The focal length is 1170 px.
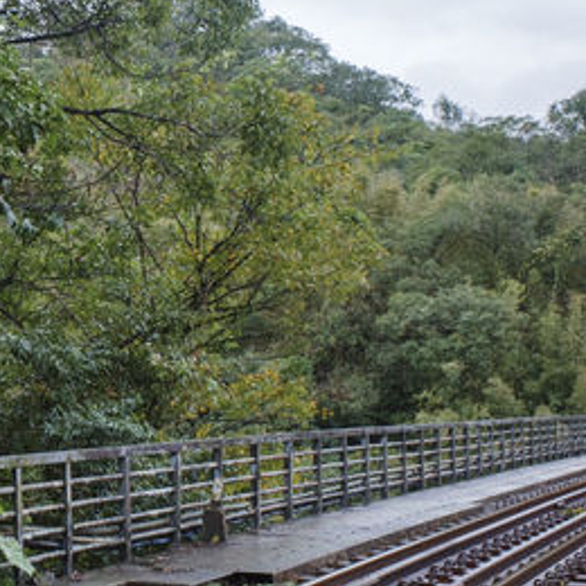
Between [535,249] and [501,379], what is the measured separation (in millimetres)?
8943

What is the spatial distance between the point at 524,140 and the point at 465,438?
4773cm

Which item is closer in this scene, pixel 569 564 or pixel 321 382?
pixel 569 564

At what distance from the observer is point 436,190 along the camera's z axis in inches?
2284

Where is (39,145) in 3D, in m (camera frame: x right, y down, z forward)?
(-2.52, -1.47, 11.47)

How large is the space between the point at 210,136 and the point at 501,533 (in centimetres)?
620

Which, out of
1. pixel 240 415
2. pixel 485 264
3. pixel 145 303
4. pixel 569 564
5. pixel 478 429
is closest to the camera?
pixel 569 564

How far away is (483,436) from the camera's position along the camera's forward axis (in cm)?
2525

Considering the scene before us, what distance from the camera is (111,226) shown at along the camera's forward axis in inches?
572

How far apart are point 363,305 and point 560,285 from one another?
9967 millimetres

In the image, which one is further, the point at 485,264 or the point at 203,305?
the point at 485,264

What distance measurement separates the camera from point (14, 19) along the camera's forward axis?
12.4 metres

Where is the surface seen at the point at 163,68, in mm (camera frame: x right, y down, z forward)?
(-1761, -3047, 15652)

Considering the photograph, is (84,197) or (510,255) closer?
(84,197)

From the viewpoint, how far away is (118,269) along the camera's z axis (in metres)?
14.7

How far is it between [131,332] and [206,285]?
8.74ft

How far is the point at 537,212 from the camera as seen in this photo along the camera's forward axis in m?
46.7

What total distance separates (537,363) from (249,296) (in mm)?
25197

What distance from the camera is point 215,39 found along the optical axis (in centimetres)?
1547

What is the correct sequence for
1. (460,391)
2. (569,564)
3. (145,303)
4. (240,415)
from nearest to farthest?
(569,564), (145,303), (240,415), (460,391)

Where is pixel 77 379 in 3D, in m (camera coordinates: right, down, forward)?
(-2.60, 1.03, 14.16)

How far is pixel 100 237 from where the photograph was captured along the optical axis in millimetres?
14105

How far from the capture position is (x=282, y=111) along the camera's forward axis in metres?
14.4
